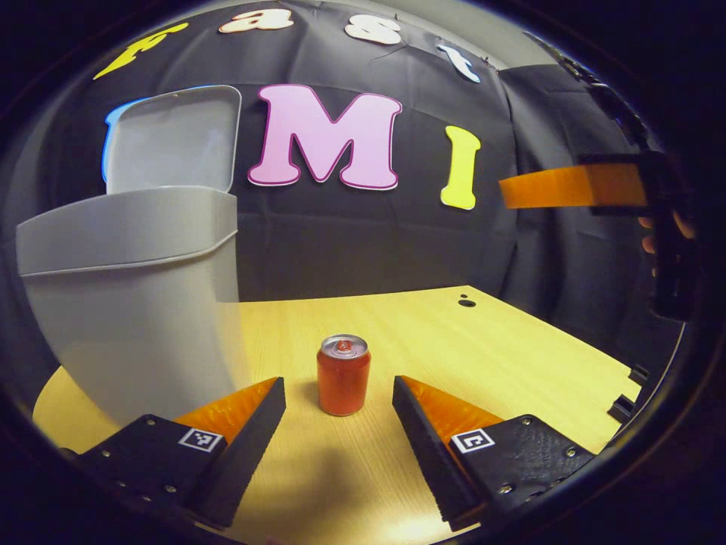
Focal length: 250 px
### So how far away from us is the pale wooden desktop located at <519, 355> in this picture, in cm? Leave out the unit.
42.3

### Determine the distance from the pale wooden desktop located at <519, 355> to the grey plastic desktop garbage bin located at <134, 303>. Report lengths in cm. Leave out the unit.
61.3

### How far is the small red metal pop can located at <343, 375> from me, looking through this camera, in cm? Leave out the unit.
25.3

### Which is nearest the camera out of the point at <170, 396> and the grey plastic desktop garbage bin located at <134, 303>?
grey plastic desktop garbage bin located at <134, 303>

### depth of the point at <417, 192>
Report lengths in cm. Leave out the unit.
61.3

